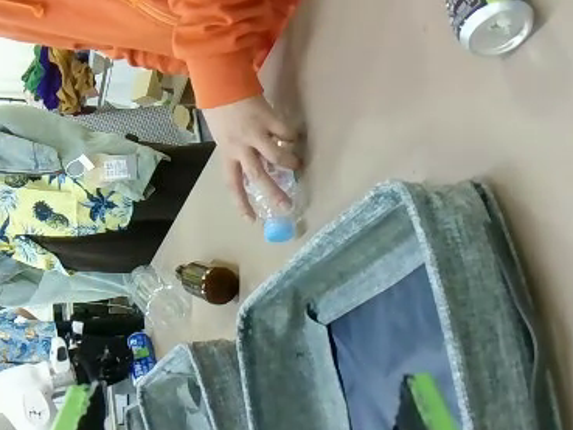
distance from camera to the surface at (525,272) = 332 millimetres.
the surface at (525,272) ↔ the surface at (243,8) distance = 389 millimetres.
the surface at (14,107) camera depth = 1248 millimetres.
